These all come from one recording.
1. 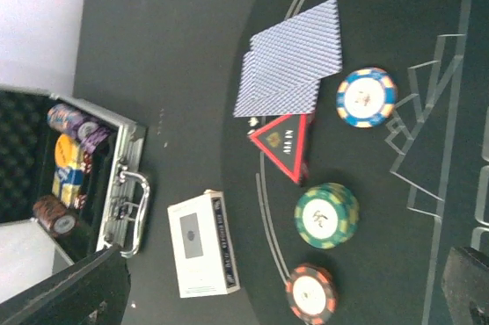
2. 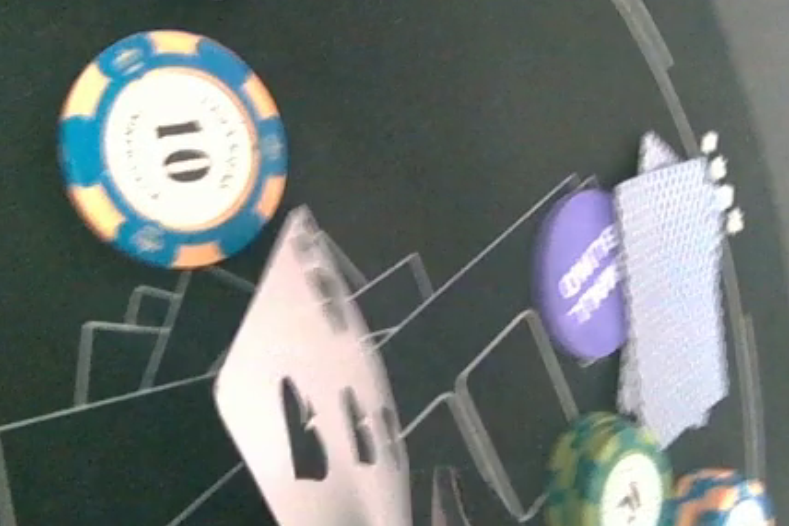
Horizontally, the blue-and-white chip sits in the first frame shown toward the right.
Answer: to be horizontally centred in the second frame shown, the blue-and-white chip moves right.
